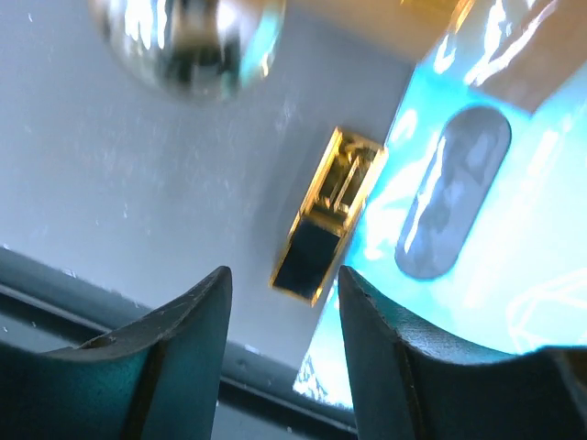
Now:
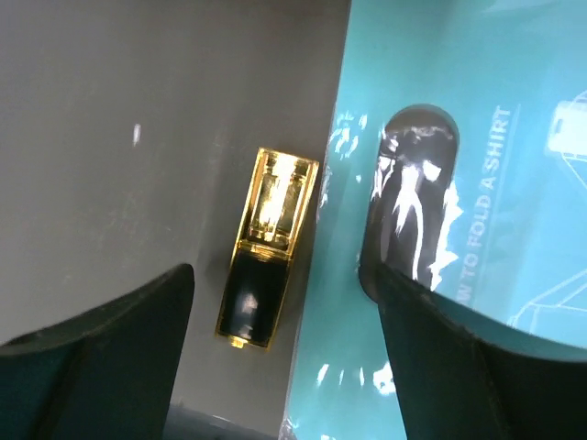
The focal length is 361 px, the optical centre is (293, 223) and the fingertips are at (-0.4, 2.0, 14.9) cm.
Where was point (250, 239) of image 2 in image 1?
[314, 207]
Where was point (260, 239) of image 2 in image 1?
[323, 209]
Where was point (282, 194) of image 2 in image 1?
[348, 173]
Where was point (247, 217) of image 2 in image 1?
[314, 187]
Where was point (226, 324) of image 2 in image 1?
[280, 277]
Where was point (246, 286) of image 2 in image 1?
[303, 248]
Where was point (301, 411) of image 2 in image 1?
[321, 351]
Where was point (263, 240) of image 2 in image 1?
[325, 210]
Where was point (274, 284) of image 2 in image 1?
[327, 250]
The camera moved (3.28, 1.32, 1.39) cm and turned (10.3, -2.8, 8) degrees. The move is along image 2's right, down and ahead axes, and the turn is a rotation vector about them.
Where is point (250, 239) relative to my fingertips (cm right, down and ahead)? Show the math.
Same point in image 1: (314, 207)
Lens distortion: small
With the camera's turn undone = (314, 207) rotated by (-10.3, 2.8, -8) degrees = (334, 268)
Shift in x = 334 - 250 = 84 px
Pixels from centre = 334 - 293 = 41 px
Depth = (focal length * move right - pixels from centre * move ahead) / shift = (361 * 3.28 - 41 * 1.39) / 84 = (1184.08 - 56.99) / 84 = 1127.09 / 84 = 13.4 cm
Right of the camera = (x - centre x) * depth / focal length = (250 - 293) * 13.4 / 361 = -1.6 cm
Down from the camera = (y - centre y) * depth / focal length = (239 - 223) * 13.4 / 361 = 0.6 cm
Offset = (right, down, depth) - fingertips = (-1.6, 0.6, 13.4) - (-0.4, 2.0, 14.9) = (-1.2, -1.4, -1.5) cm
Between the fingers? no
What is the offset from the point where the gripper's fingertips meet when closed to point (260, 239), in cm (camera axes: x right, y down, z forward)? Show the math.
Same point in image 1: (323, 209)
Lens distortion: small
With the camera's turn undone = (323, 209) rotated by (-10.3, 2.8, -8) degrees = (343, 269)
Shift in x = 343 - 260 = 83 px
Pixels from centre = 343 - 293 = 50 px
Depth = (focal length * move right - pixels from centre * move ahead) / shift = (361 * 3.28 - 50 * 1.39) / 83 = (1184.08 - 69.5) / 83 = 1114.58 / 83 = 13.4 cm
Right of the camera = (x - centre x) * depth / focal length = (260 - 293) * 13.4 / 361 = -1.2 cm
Down from the camera = (y - centre y) * depth / focal length = (239 - 223) * 13.4 / 361 = 0.6 cm
Offset = (right, down, depth) - fingertips = (-1.2, 0.6, 13.4) - (-0.4, 2.0, 14.9) = (-0.8, -1.4, -1.5) cm
Between the fingers? no
